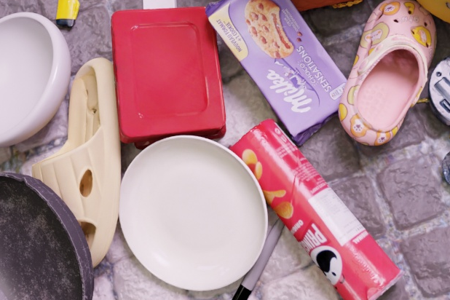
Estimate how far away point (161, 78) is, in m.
0.744
